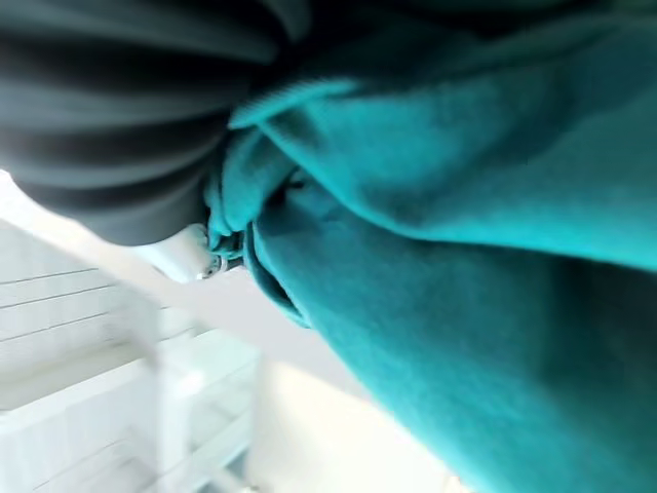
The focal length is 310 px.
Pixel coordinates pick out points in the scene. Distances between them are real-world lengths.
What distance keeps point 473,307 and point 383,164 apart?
34mm

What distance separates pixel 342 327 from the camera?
7.4 cm

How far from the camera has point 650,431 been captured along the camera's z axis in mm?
49

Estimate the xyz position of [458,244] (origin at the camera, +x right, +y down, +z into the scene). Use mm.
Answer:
(28, -3, 63)

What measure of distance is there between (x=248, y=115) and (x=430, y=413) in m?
0.076

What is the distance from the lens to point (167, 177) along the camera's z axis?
8.0 cm

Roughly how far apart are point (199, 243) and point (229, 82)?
59mm

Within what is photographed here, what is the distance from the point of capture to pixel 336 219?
0.073m

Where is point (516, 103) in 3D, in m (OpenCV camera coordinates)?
(0.035, -0.028, 0.055)

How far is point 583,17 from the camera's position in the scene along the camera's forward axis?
0.051 m

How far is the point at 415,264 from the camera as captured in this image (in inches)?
2.59

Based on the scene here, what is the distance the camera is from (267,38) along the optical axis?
0.061 meters

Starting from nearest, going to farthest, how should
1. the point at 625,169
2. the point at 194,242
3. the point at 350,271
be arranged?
the point at 625,169, the point at 350,271, the point at 194,242

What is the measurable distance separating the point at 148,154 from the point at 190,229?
0.131 ft

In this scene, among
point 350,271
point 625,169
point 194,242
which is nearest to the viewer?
point 625,169

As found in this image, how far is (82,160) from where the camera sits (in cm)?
6.6

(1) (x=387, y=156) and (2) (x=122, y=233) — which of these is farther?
(2) (x=122, y=233)

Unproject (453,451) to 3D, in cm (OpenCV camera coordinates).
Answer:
(2.8, 4.1, 6.5)

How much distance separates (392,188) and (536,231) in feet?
0.088

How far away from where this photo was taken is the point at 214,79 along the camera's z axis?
63mm

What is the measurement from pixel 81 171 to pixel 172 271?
5.2 cm

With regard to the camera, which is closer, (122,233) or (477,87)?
(477,87)

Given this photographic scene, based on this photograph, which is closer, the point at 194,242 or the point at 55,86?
the point at 55,86
